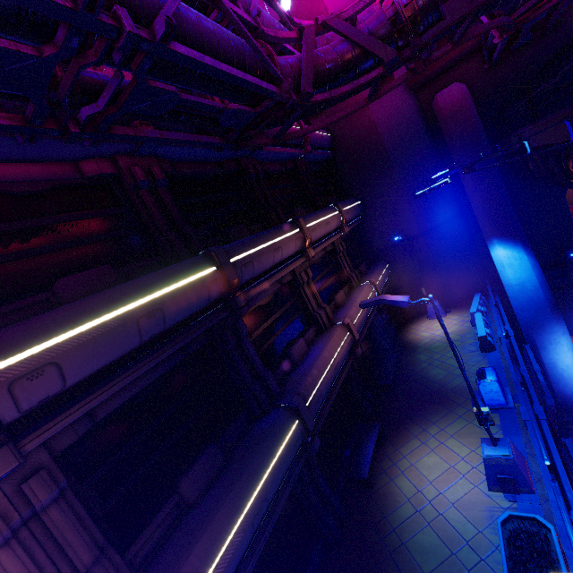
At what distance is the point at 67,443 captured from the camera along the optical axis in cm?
473

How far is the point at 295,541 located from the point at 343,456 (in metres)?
3.41

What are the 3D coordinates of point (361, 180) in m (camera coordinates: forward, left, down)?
(19.00, -4.96, -7.04)

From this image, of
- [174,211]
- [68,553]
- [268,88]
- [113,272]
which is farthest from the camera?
[174,211]

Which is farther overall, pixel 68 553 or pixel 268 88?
pixel 268 88

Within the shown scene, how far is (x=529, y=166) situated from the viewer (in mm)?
12430

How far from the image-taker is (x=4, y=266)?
5.06m

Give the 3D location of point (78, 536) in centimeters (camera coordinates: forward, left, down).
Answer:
(441, 320, 385)

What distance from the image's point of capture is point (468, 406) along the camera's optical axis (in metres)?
11.0

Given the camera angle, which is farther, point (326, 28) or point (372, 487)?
point (372, 487)

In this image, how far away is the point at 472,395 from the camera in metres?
7.76

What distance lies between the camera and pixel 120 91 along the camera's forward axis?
18.5 feet

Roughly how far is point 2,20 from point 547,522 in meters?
12.6

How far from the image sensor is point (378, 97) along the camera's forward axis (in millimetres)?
11227

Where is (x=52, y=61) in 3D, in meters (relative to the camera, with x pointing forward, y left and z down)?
(3.78, 3.09, -2.97)

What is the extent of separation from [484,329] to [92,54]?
16.3m

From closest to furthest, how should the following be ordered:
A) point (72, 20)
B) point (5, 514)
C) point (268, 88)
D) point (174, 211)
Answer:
point (72, 20) < point (5, 514) < point (268, 88) < point (174, 211)

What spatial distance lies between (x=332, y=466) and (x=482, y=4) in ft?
49.6

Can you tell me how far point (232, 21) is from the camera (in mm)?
6199

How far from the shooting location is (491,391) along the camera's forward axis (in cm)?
1022

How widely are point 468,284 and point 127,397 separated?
2063 cm

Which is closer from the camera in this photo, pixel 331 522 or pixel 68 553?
pixel 68 553

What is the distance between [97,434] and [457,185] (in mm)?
21205
